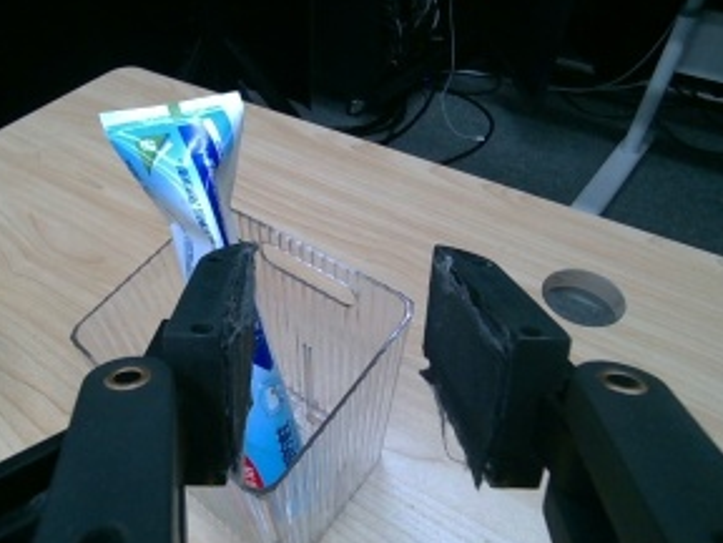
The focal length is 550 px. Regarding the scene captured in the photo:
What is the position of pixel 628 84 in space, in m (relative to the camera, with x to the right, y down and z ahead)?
(0.788, -0.557, 1.718)

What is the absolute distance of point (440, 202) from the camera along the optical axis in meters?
0.43

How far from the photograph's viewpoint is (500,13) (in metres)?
1.67

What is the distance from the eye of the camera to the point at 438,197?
43.7 centimetres

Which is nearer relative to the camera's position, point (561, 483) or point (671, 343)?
point (561, 483)

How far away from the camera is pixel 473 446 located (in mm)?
87

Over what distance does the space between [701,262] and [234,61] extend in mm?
1331

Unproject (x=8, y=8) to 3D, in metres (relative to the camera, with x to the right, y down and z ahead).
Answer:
(-0.622, -0.465, 0.892)

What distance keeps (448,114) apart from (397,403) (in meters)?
1.53

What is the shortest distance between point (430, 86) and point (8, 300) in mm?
1656

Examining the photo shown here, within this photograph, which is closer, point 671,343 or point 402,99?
point 671,343

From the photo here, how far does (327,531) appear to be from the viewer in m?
0.26

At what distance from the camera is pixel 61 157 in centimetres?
47.7

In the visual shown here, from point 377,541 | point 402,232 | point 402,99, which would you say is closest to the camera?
point 377,541

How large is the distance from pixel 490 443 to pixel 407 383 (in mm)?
240

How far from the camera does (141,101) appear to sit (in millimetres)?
550

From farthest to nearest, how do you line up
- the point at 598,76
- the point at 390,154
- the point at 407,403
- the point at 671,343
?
the point at 598,76, the point at 390,154, the point at 671,343, the point at 407,403

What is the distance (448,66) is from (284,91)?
0.54 metres

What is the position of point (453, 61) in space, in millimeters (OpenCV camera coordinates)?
(290, -676, 1799)

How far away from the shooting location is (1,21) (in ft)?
2.90

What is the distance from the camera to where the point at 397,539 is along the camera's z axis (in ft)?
0.85

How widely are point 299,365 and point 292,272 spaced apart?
6.0cm

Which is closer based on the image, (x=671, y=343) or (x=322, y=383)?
(x=322, y=383)
